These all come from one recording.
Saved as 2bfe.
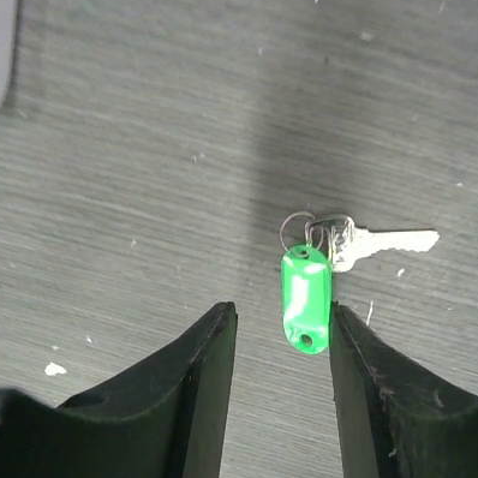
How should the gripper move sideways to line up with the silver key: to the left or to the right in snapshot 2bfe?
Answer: right
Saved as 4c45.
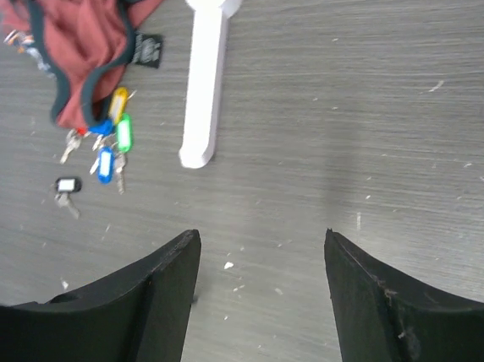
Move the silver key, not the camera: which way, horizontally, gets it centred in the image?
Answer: right
